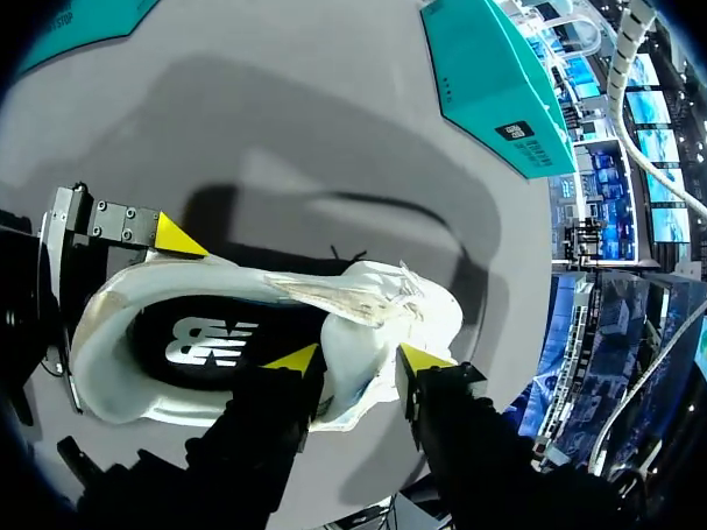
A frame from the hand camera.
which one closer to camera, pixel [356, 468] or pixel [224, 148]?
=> pixel [224, 148]
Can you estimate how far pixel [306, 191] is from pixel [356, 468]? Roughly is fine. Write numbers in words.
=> three hundred twenty-four millimetres
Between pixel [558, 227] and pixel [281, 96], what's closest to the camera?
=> pixel [281, 96]
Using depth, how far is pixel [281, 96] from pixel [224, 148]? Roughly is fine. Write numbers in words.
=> seventy-two millimetres
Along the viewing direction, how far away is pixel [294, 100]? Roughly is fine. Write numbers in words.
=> one hundred eighty-two millimetres
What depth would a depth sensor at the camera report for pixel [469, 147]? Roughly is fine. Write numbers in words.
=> three hundred twenty-three millimetres
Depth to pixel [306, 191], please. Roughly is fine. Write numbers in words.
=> one hundred ninety-five millimetres
